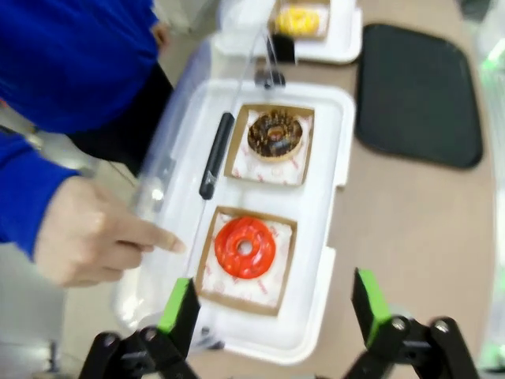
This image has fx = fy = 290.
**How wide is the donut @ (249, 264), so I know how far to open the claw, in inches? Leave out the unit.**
3

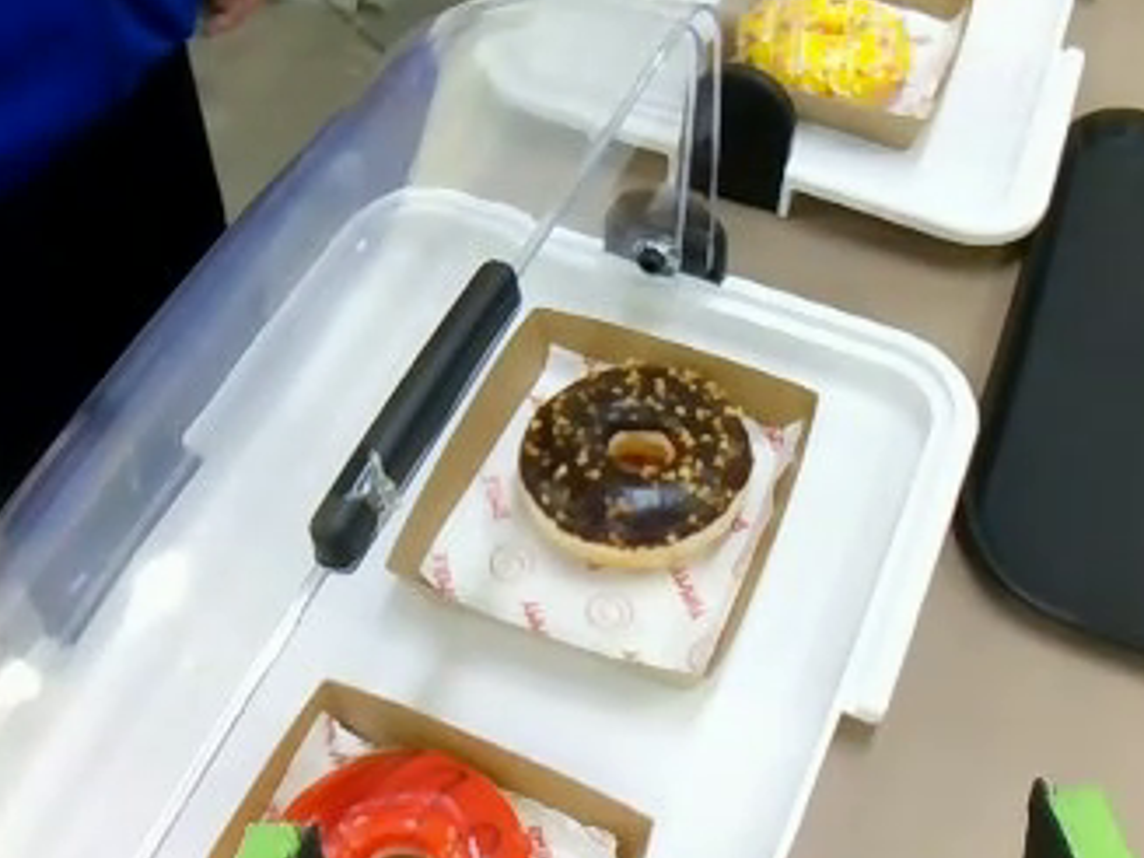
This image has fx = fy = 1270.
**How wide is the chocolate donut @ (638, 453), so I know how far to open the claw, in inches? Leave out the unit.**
4

